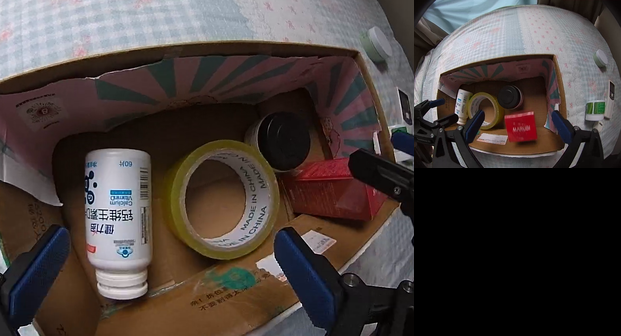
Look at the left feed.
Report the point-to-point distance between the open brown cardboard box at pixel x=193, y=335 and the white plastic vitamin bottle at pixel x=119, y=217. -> 8 centimetres
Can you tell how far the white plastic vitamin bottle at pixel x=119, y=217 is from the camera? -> 14 centimetres
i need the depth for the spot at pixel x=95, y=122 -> 16 centimetres
